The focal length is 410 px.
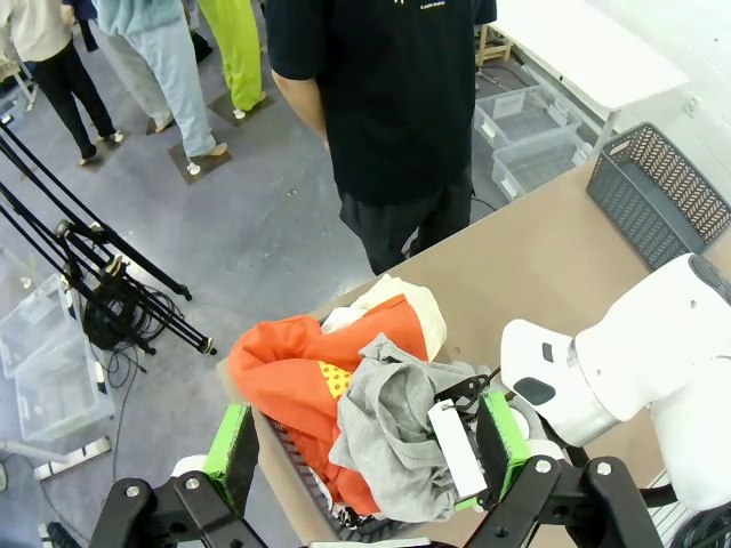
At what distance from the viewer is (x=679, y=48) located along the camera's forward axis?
4.266 feet

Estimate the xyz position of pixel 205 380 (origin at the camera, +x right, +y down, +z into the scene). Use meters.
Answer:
(-0.643, 0.430, 1.558)

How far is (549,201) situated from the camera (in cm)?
79.0

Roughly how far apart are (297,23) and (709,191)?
34.40 inches

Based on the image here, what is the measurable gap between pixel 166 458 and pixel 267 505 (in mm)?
460

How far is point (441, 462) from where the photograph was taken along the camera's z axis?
1.301 ft

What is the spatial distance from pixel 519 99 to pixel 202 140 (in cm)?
171.8

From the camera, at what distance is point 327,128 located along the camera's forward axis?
798 mm

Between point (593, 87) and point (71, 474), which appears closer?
point (593, 87)

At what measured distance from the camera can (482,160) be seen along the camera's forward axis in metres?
1.990

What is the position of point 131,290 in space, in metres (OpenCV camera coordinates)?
(-0.729, 0.049, 1.161)

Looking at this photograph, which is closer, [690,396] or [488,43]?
[690,396]

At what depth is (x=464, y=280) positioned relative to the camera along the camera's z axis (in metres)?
0.723

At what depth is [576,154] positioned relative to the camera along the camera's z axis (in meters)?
1.922

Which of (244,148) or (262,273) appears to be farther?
(244,148)

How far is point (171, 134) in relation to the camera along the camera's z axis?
228.1 cm

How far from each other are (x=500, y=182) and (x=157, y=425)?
1.866 m
